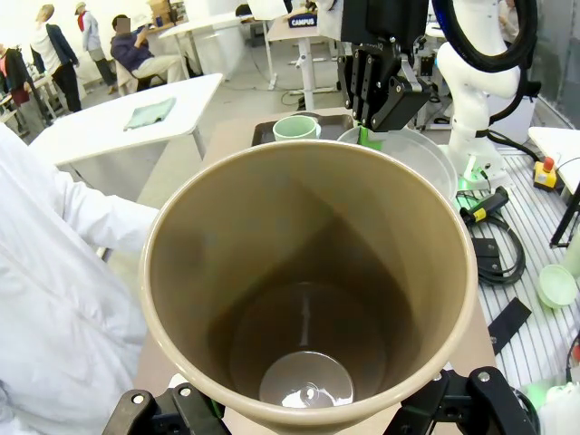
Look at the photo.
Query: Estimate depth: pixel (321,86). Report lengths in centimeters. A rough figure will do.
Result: 338cm
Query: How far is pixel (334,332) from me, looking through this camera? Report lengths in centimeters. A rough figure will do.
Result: 17cm
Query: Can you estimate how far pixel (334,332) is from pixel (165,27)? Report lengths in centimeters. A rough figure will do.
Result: 502cm
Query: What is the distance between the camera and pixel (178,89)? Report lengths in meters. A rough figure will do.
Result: 1.43m
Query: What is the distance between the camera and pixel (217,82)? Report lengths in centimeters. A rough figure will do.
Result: 144cm
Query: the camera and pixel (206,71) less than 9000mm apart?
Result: Yes
